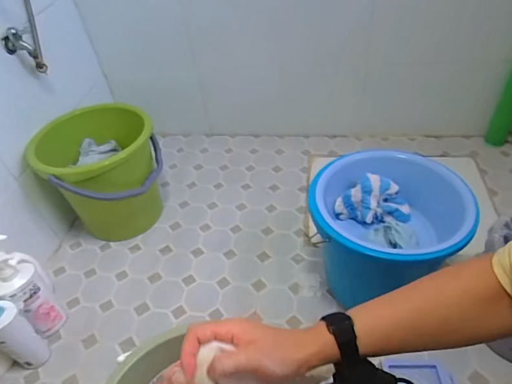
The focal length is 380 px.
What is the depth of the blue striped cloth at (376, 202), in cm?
89.4
